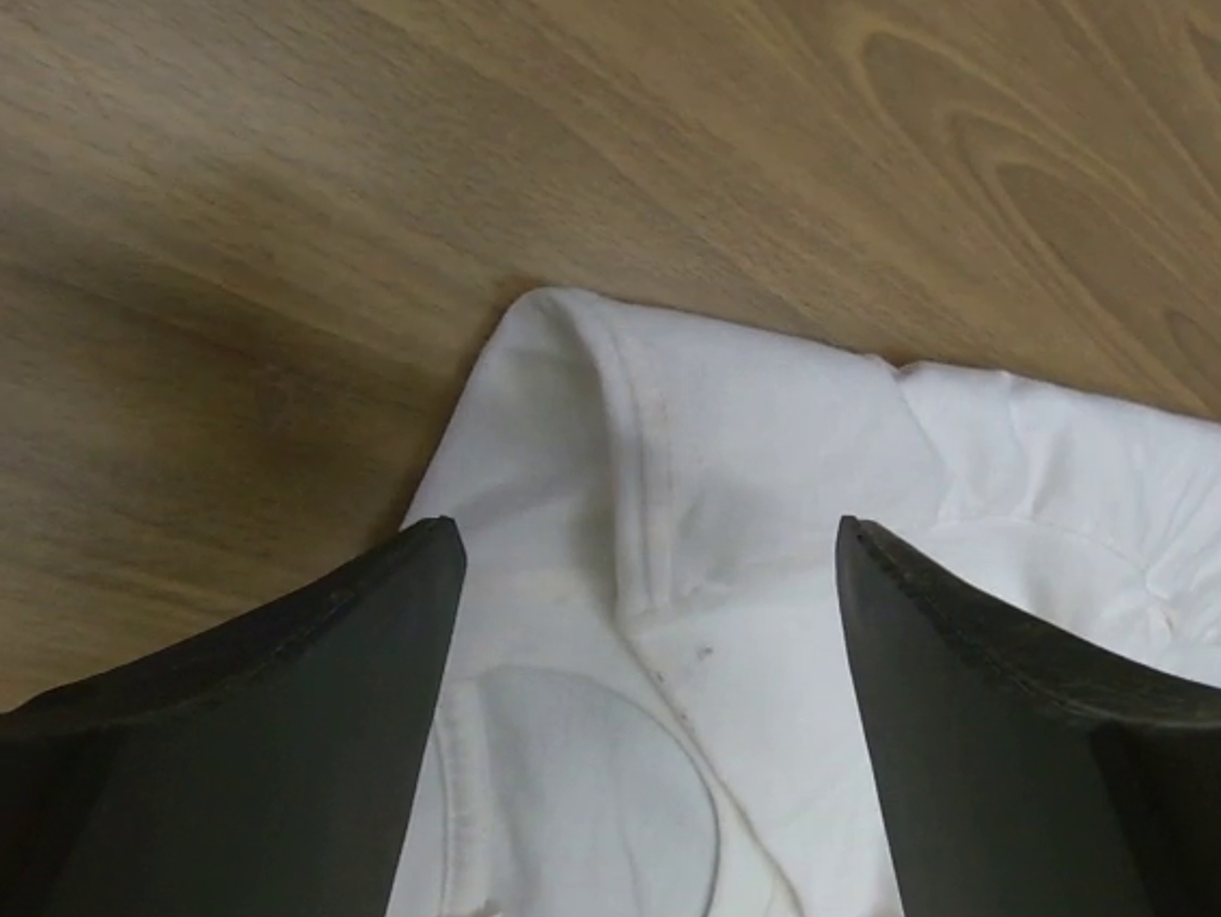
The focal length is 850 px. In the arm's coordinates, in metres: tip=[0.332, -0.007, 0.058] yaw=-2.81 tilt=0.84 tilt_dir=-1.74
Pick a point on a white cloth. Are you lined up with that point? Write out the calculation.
White cloth: pixel (648, 777)
Going straight down, the gripper lands at: (561, 486)
Gap right in the image ≈ 0.022 m
Gap up in the image ≈ -0.081 m
Image right, in the arm's axes = (cos(yaw), sin(yaw)) = (cos(-2.81), sin(-2.81)) = (-0.946, -0.326)
Image up, in the arm's axes = (-sin(yaw), cos(yaw)) = (0.326, -0.946)
Move = gap right · image right + gap up · image up = 0.022 · (-0.946, -0.326) + (-0.081) · (0.326, -0.946) = (-0.047, 0.069) m
New position = tip + move = (0.332, -0.007) + (-0.047, 0.069) = (0.285, 0.062) m
Distance to move = √((-0.047)² + 0.069²) = 0.083 m
Lined up (within 0.02 m)? 0.083 ≥ 0.02, so no
